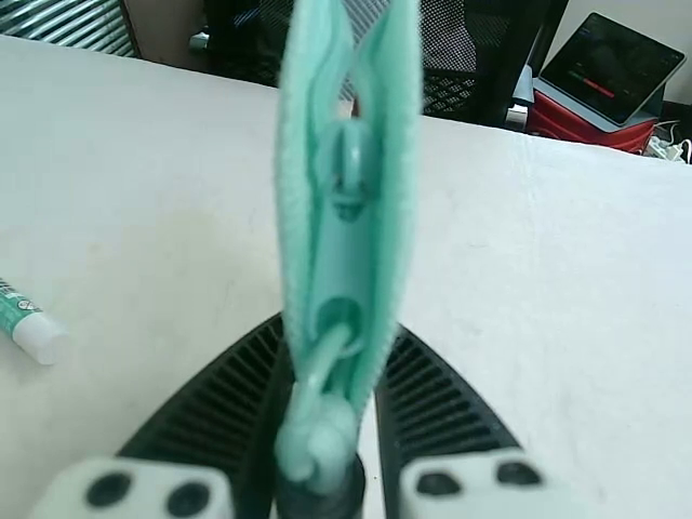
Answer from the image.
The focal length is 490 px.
Find the real distance, not the image one, between the white tube seen at (x=24, y=322) and the table seen at (x=562, y=271). Measure in millimeters. Tell me briefly. Just about 330 mm.
Find the real distance, not the image one, between the spot at pixel (x=454, y=238) and the spot at pixel (x=513, y=183). Measure in millimeters. Tell me briefly. Just about 96 mm.
Find the real distance, not the image one, between the spot at pixel (x=641, y=320) and the spot at pixel (x=10, y=464). Measure in millimeters. Tell me briefly. Just about 363 mm.
Find the real distance, not the image one, between the spot at pixel (x=53, y=90) and the spot at pixel (x=375, y=262). Measure in millimeters. Tell me briefly. Just about 455 mm.
Tell me whether the white tube seen at (x=24, y=322) is closer to the camera than the table seen at (x=562, y=271). Write 1 for yes and 0 for no. 1
